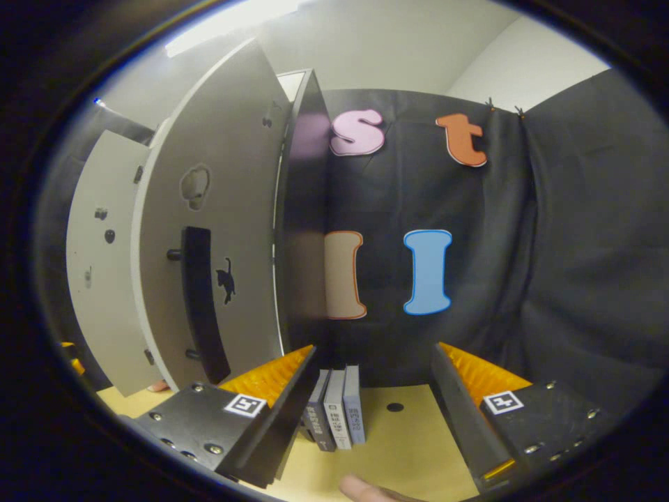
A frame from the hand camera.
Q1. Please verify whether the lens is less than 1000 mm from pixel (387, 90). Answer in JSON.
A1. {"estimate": true}

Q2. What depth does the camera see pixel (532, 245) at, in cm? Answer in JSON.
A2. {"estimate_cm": 57.8}

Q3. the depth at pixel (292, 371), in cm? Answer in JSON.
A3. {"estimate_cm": 11.0}

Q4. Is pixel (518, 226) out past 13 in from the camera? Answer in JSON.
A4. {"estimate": true}

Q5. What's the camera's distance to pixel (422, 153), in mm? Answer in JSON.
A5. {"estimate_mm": 648}

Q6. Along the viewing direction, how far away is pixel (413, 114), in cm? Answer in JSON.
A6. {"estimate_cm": 64.7}

